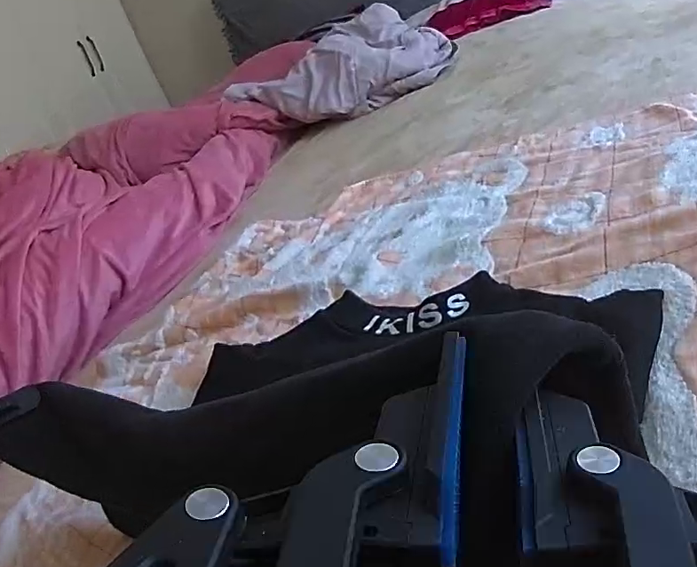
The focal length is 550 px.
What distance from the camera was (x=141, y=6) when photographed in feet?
8.856

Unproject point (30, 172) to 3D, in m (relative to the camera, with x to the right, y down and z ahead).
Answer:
(-0.647, -0.187, 0.937)

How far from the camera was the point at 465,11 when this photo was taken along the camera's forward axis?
1.579 metres

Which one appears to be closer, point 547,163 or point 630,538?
point 630,538

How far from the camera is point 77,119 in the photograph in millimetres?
2487

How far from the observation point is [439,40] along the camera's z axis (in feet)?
4.171

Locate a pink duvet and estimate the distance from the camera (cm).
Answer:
(72, 237), 80.5 cm

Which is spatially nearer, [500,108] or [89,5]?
[500,108]

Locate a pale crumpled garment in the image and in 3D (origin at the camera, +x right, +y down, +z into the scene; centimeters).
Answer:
(365, 59), at (2.4, -52.2, 121.5)

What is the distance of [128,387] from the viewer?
2.057ft

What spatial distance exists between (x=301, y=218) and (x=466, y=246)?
15.24 inches

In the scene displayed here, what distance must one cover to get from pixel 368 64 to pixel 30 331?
0.930 m

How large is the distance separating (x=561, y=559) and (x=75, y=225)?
0.907 metres

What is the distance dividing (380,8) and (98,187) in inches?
31.69

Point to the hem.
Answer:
(178, 424)

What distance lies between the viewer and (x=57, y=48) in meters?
2.370

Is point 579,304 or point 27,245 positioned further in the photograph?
point 27,245

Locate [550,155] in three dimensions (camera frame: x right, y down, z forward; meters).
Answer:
(0.235, -0.149, 0.594)

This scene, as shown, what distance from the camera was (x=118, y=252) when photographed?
2.802ft

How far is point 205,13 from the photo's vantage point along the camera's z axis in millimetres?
2564
